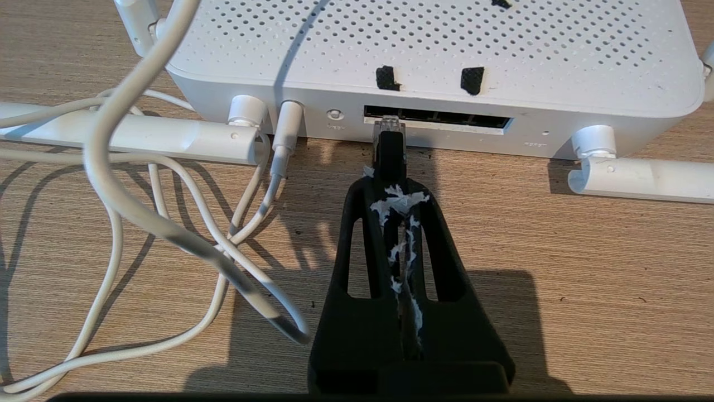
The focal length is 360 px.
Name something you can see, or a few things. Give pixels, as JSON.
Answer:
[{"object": "black ethernet cable", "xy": [388, 151]}]

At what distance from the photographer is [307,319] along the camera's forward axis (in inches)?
5.08
